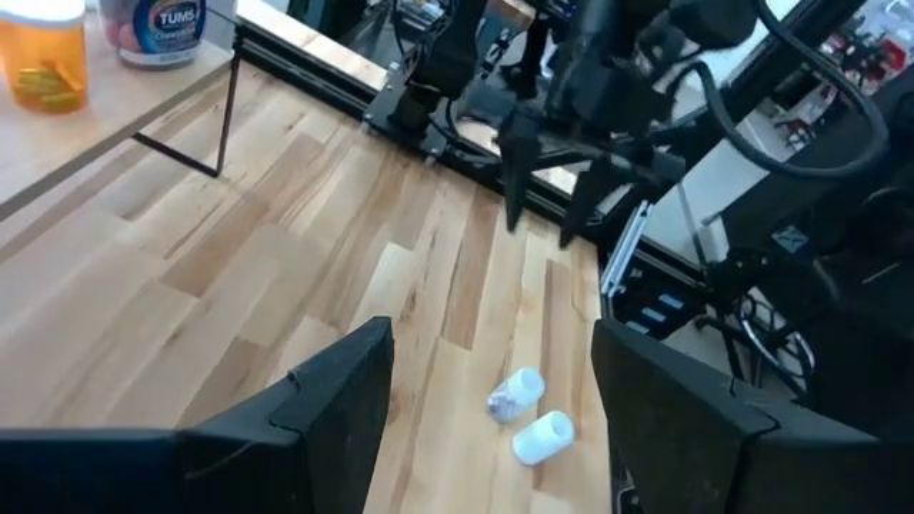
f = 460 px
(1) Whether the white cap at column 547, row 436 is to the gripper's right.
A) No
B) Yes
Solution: B) Yes
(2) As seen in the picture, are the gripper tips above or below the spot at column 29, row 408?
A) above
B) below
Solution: A) above
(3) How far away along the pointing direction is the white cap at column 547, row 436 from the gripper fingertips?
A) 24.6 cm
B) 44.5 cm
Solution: A) 24.6 cm
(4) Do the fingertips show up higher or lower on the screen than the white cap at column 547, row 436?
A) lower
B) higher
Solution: B) higher
